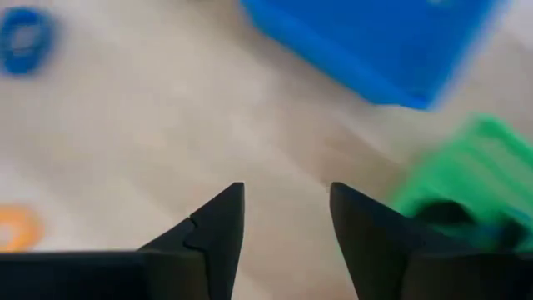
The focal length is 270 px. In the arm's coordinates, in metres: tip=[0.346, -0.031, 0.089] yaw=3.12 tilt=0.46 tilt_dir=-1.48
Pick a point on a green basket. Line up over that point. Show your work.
Green basket: pixel (476, 173)
Spot straight below the gripper: (286, 184)
Error right in the image ≈ 0.146 m
Error up in the image ≈ 0.008 m
Image right, in the arm's axes = (cos(yaw), sin(yaw)) = (cos(3.12), sin(3.12)) = (-1.000, 0.022)
Image up, in the arm's axes = (-sin(yaw), cos(yaw)) = (-0.022, -1.000)
Move = error right × image right + error up × image up = 0.146 × (-1.000, 0.022) + 0.008 × (-0.022, -1.000) = (-0.146, -0.005) m
New position = tip + move = (0.346, -0.031) + (-0.146, -0.005) = (0.200, -0.036) m
Distance to move = √((-0.146)² + (-0.005)²) = 0.146 m
Already lined up (within 0.02 m)? 0.146 ≥ 0.02, so no
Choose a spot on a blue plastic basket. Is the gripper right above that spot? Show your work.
Blue plastic basket: pixel (387, 45)
Spot straight below the gripper: (286, 184)
Error right in the image ≈ 0.083 m
Error up in the image ≈ 0.112 m
Image right, in the arm's axes = (cos(yaw), sin(yaw)) = (cos(3.12), sin(3.12)) = (-1.000, 0.022)
Image up, in the arm's axes = (-sin(yaw), cos(yaw)) = (-0.022, -1.000)
Move = error right × image right + error up × image up = 0.083 × (-1.000, 0.022) + 0.112 × (-0.022, -1.000) = (-0.085, -0.110) m
New position = tip + move = (0.346, -0.031) + (-0.085, -0.110) = (0.261, -0.141) m
Distance to move = √((-0.085)² + (-0.110)²) = 0.139 m
Lined up (within 0.02 m)? 0.139 ≥ 0.02, so no
